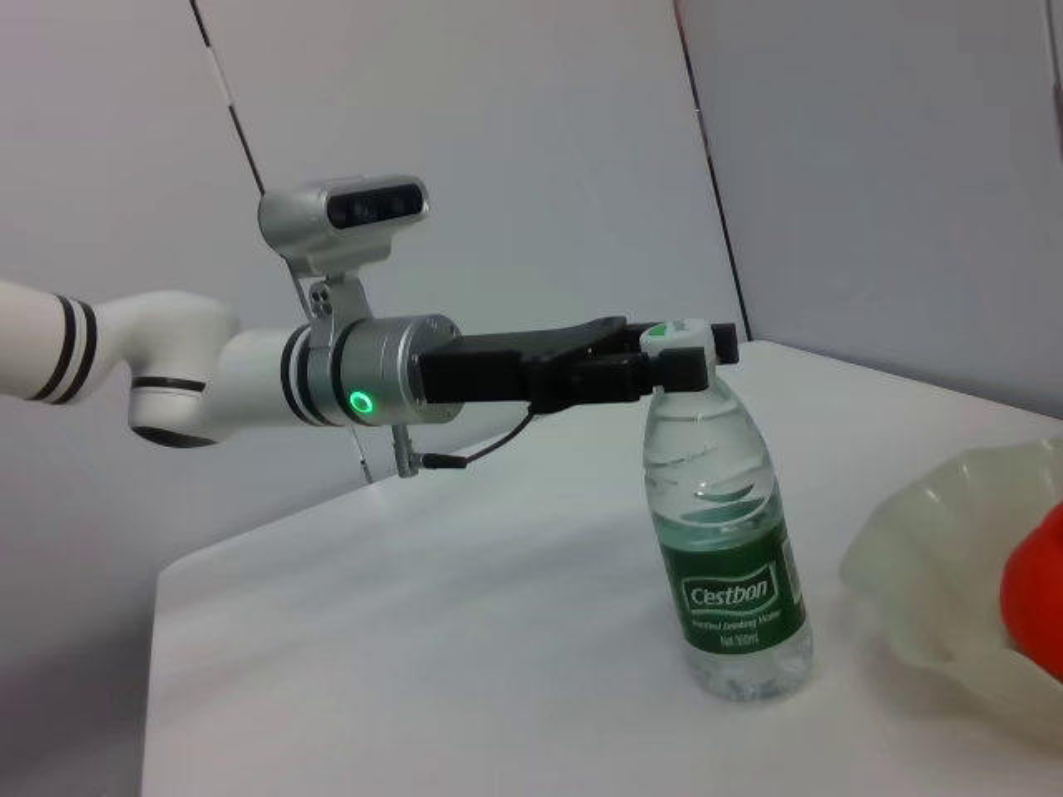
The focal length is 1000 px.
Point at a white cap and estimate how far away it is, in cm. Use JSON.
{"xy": [688, 332], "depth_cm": 42.9}
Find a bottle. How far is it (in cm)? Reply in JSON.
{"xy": [715, 498], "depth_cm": 43.7}
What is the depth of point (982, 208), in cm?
66.9
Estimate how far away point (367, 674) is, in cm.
59.4
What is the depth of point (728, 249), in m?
0.987
